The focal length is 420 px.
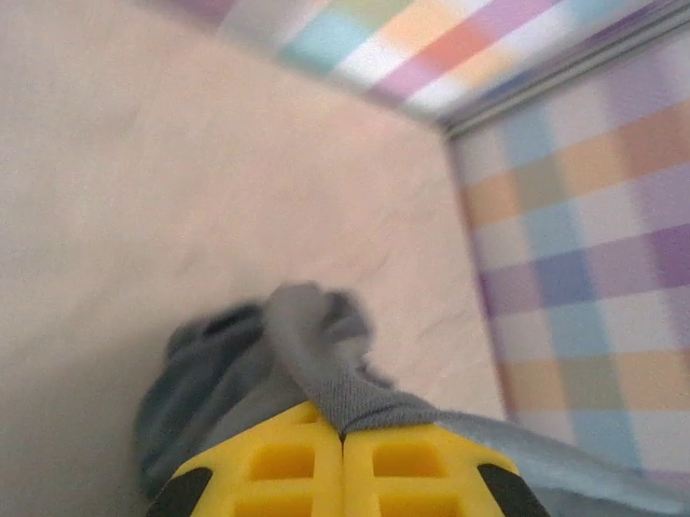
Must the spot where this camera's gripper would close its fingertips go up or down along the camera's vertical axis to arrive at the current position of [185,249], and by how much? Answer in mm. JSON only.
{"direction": "up", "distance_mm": 45}

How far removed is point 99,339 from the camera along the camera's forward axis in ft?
1.021

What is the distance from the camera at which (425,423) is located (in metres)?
0.075

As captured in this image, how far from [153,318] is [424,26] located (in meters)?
0.483

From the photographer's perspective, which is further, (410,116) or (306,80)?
(410,116)

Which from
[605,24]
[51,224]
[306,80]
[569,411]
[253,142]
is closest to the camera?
[51,224]

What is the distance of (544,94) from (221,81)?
22.02 inches

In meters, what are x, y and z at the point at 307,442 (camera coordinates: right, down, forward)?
(-0.005, 0.031, 0.071)

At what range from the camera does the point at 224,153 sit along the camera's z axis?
43.3 cm

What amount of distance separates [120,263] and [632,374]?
0.723 meters

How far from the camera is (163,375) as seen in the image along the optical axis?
1.080ft

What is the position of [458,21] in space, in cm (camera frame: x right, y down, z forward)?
(15.7, -31.4, 55.0)

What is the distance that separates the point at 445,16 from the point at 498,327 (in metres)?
0.535

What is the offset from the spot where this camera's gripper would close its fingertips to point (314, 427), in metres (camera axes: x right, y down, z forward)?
(-0.005, -0.005, -0.017)

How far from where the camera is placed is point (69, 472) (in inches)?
10.99

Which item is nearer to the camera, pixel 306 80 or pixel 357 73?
pixel 306 80

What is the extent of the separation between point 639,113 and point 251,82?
23.05 inches

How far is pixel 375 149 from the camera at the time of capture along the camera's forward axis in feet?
2.066

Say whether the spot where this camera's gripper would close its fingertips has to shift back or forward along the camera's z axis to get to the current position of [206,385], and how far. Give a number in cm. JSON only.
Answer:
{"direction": "forward", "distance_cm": 23.4}

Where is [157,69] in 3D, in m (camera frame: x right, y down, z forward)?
(-0.173, -0.182, 0.401)

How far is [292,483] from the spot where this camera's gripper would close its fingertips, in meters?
0.034

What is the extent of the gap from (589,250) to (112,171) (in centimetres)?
69.3

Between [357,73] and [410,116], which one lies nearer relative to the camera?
[357,73]

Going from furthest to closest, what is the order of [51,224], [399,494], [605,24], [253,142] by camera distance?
[605,24], [253,142], [51,224], [399,494]

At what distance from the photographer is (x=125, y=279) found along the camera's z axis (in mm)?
335

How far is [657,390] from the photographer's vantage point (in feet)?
2.054

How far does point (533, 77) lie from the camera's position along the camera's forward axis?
716mm
